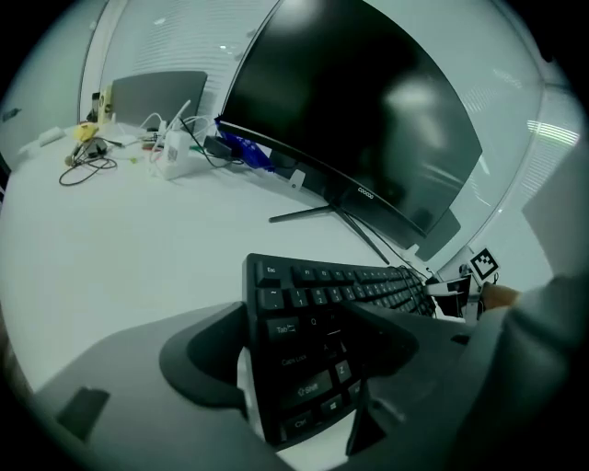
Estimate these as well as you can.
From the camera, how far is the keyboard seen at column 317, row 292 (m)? It's about 0.108 meters away.
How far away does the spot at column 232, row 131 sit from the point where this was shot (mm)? I'd say 190 millimeters.
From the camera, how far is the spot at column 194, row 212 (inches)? It's roughly 7.3 inches from the lens.
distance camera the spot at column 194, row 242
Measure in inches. I'd estimate 6.0 inches.
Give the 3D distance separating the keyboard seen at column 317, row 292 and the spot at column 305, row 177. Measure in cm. ~36.9 centimeters
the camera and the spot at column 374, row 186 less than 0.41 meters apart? yep
